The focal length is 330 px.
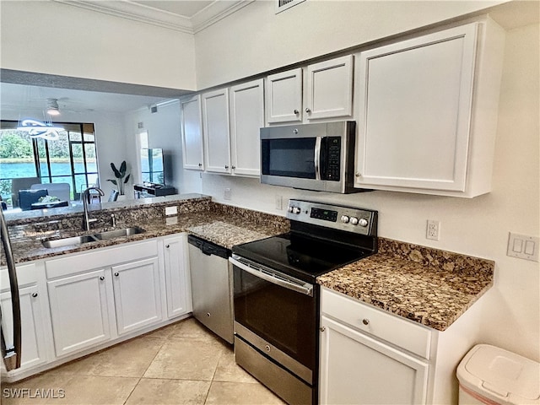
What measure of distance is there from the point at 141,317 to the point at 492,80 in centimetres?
276

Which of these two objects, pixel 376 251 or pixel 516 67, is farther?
pixel 376 251

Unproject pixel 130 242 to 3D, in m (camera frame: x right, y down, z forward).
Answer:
(-1.07, 0.31, 2.50)

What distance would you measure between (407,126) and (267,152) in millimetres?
973

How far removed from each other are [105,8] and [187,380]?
2.71m

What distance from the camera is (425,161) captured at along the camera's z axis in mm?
1516

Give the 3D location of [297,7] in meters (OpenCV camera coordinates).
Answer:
(0.17, -1.20, 2.02)

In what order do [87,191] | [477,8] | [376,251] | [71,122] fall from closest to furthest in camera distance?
[477,8] → [376,251] → [87,191] → [71,122]

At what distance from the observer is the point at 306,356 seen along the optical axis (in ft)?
5.86

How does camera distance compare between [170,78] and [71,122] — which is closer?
[170,78]

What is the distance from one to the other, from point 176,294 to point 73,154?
6556 millimetres

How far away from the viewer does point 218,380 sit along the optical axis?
223cm

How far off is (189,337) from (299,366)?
1220 mm

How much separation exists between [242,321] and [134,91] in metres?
2.19

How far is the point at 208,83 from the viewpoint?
2814 mm

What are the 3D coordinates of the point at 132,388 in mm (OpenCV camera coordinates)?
(-907, 1223, 2152)

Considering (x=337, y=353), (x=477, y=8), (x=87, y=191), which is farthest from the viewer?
(x=87, y=191)

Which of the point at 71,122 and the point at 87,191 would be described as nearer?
the point at 87,191

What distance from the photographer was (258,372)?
7.08ft

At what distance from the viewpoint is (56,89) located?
4.69m

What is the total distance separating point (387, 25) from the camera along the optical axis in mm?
1597

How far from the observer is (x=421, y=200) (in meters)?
1.83

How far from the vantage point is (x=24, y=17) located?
7.02 feet
